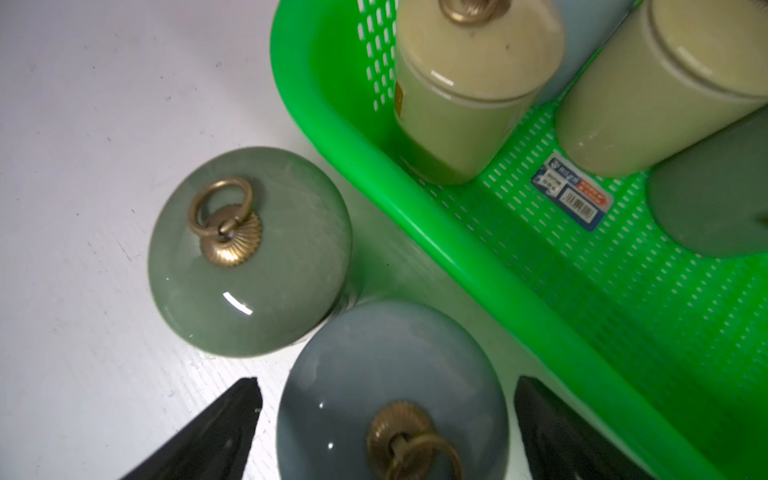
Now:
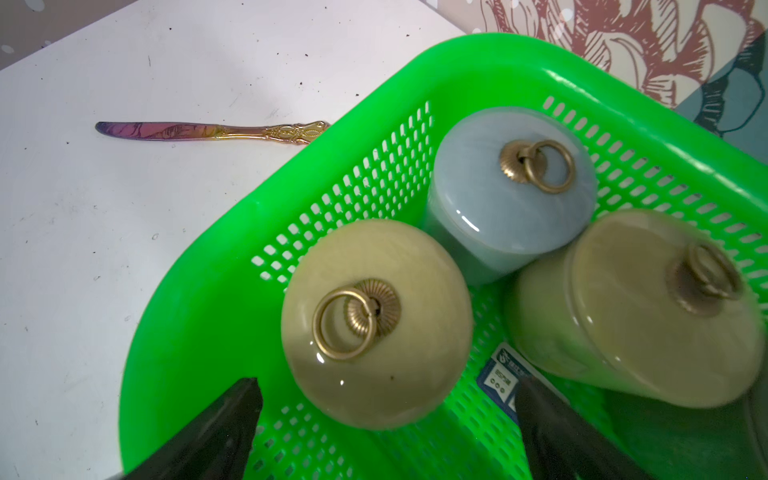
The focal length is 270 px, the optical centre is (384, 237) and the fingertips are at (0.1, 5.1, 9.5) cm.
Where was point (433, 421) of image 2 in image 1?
[491, 210]
